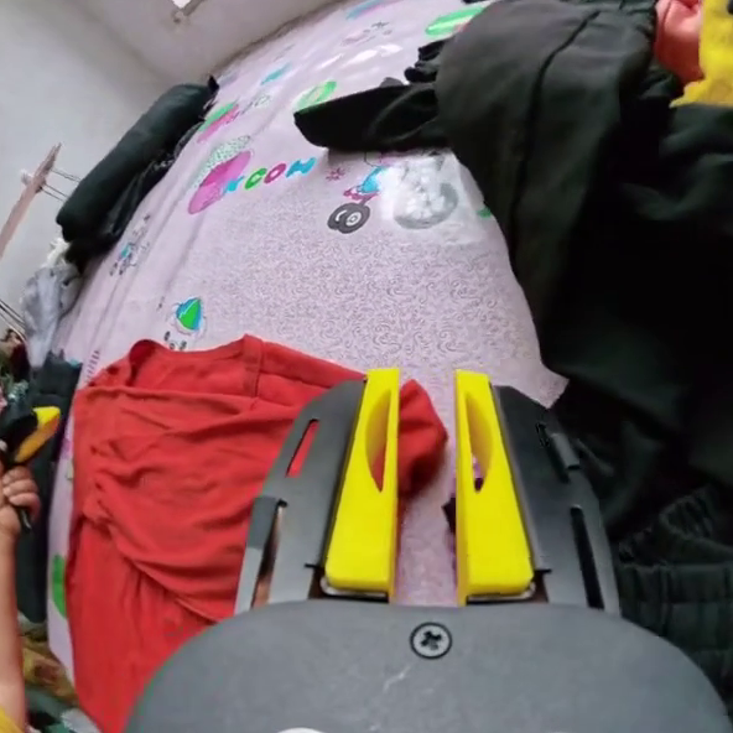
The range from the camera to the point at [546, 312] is 16.4 cm.
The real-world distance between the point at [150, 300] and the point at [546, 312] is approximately 61.1 cm.
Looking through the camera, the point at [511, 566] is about 5.6 cm away.
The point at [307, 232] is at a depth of 38.0 cm.
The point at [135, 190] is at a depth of 87.7 cm.
